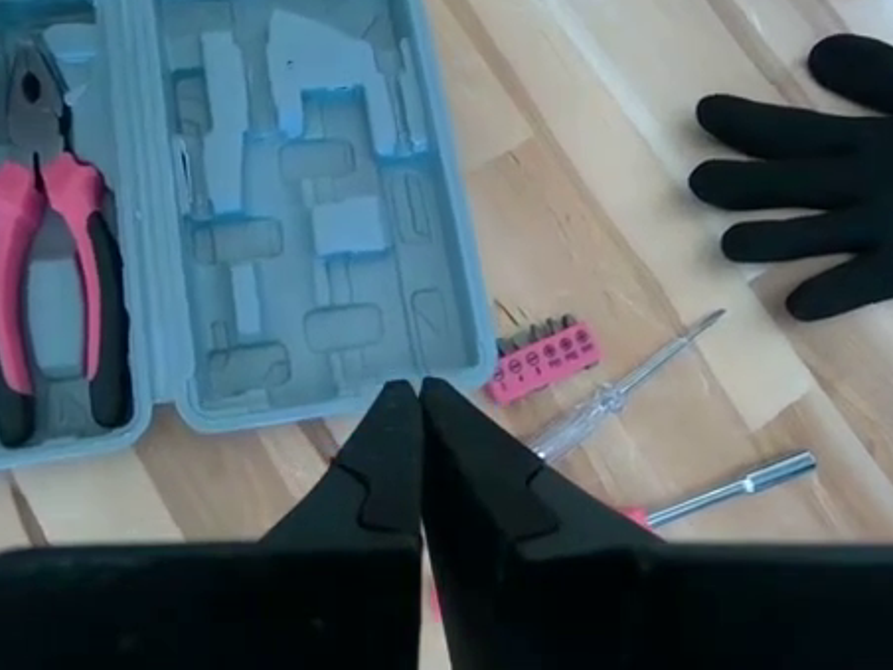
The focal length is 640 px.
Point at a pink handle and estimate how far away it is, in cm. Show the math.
Pixel: (8, 192)
Endpoints: (11, 162), (20, 391)
Size in pixels = √((20 - 11)² + (391 - 162)²) = 229 px
Physical size ≈ 9.0 cm
Distance = focal length · physical size / size in pixels = 640 · 9.0 / 229 = 25.2 cm
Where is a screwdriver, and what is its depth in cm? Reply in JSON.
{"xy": [575, 425], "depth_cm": 26.5}
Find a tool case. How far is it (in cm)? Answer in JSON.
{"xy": [245, 66], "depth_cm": 27.2}
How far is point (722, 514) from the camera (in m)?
0.263
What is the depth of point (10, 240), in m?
0.238
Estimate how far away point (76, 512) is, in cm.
24.1
